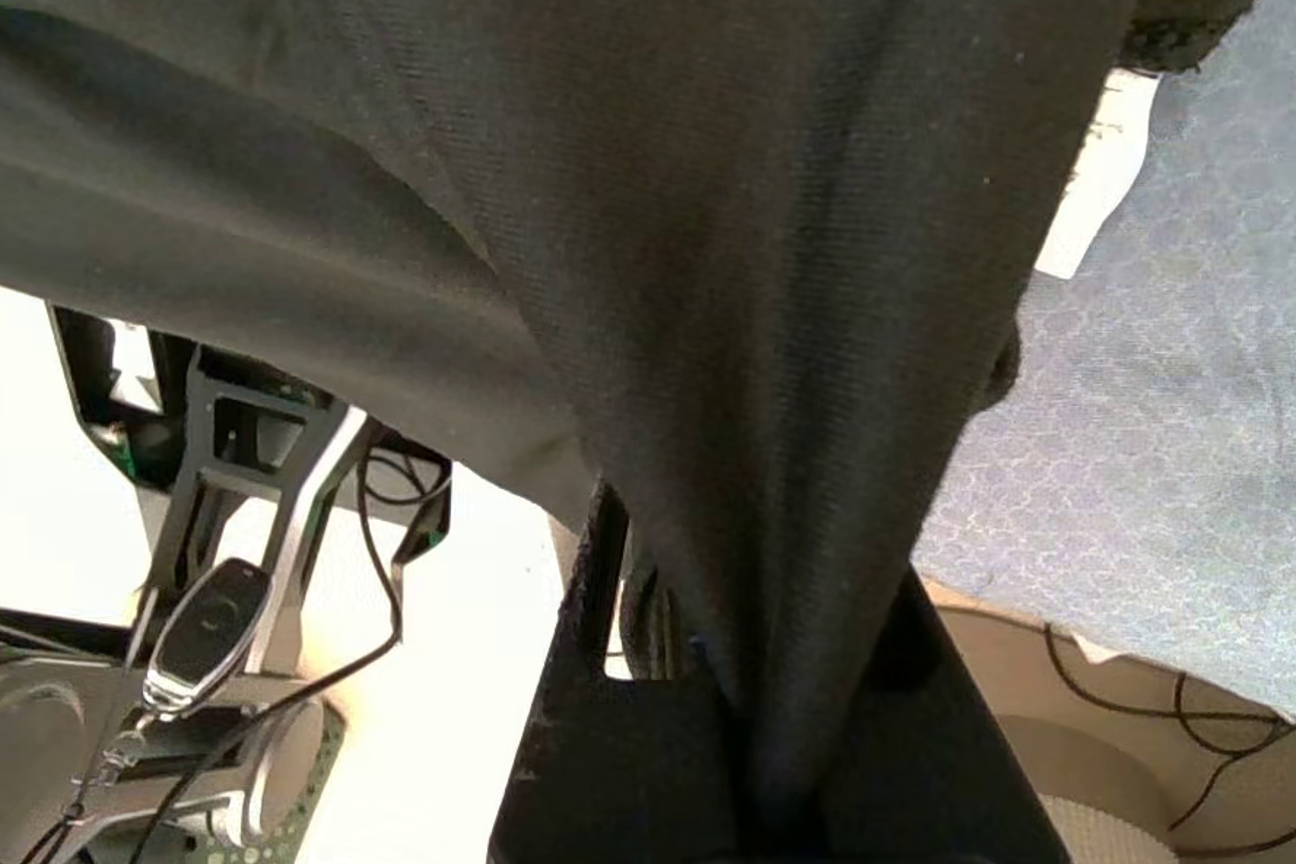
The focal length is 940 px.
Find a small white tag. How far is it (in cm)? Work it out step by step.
Pixel: (1111, 156)
Endpoints: (1063, 278), (1143, 74)
Size in the image = √((1143 - 1063)² + (278 - 74)²) = 219 px
Real size ≈ 3.6 cm
Depth = focal length × real size / size in the image = 940 × 3.6 / 219 = 15.5 cm
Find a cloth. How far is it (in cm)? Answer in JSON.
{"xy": [1254, 488], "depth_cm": 18.1}
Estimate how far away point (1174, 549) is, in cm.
19.6
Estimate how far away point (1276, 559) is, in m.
0.191
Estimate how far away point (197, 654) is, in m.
0.349
